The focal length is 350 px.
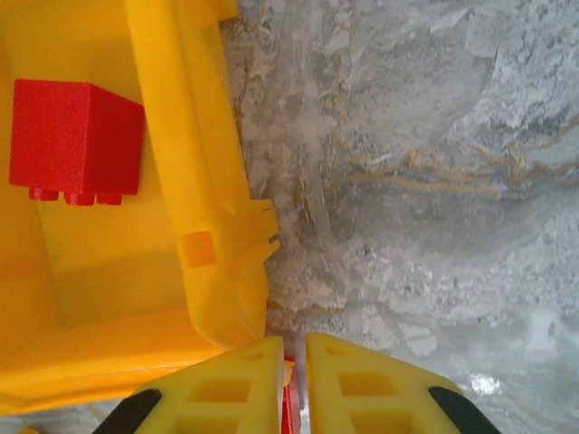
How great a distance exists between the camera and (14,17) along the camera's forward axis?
6.11 inches

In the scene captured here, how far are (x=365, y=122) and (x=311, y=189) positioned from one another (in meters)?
0.035

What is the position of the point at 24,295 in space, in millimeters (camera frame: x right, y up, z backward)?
(-114, -33, -150)

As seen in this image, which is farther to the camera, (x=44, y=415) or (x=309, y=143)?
(x=44, y=415)

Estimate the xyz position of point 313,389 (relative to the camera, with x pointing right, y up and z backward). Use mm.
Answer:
(4, -34, -70)

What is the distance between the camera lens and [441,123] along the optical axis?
0.451 feet

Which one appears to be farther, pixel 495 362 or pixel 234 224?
pixel 495 362

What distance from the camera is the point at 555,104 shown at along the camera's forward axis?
0.429ft

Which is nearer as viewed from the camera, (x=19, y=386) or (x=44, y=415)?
(x=19, y=386)

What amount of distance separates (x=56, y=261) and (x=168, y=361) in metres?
0.086

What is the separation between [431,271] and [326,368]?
0.288ft

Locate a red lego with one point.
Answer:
(289,398)

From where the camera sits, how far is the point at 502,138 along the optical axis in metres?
0.135

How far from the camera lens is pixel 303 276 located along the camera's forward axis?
0.151 metres

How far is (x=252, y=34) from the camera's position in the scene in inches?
5.75

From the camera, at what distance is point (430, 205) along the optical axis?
0.141 metres

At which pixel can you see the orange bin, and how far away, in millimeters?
(194, 181), 81 millimeters

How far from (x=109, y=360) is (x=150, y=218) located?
59 mm

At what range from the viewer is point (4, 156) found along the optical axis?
0.157 metres
